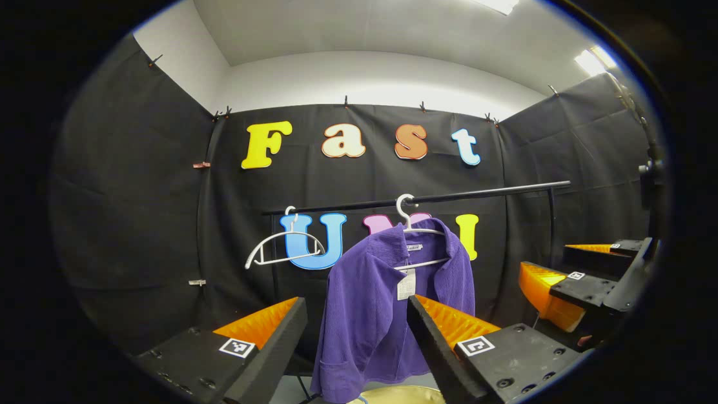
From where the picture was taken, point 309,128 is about 108 cm away.
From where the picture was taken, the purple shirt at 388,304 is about 40 cm away.
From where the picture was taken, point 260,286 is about 90 cm away.
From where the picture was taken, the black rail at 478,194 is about 39 cm away.
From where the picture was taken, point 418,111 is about 116 cm away.
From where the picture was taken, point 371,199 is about 104 cm away.
